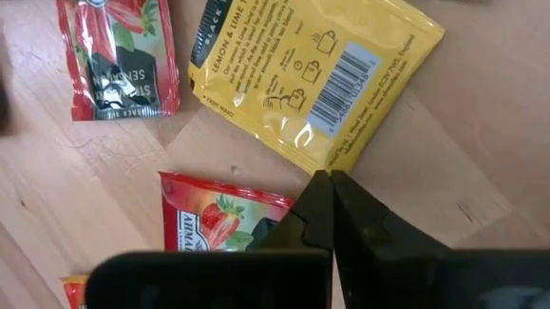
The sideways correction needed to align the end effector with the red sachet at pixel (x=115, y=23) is 9.0 centimeters left.
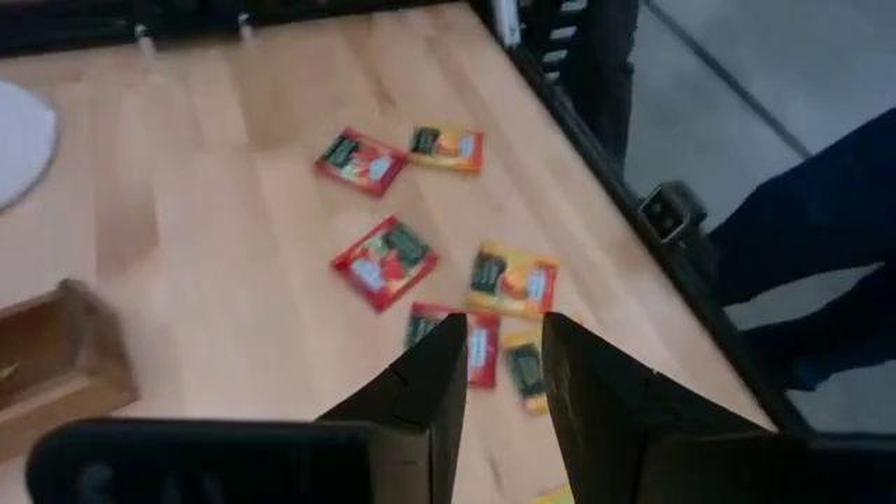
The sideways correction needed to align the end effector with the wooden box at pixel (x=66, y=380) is 24.6 centimeters left.
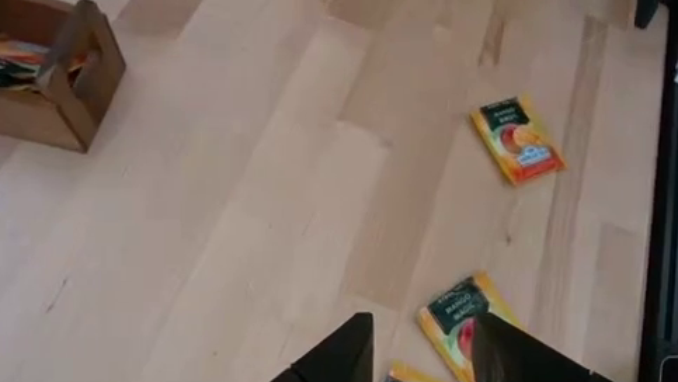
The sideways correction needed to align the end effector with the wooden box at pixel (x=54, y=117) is 20.3 centimeters left.
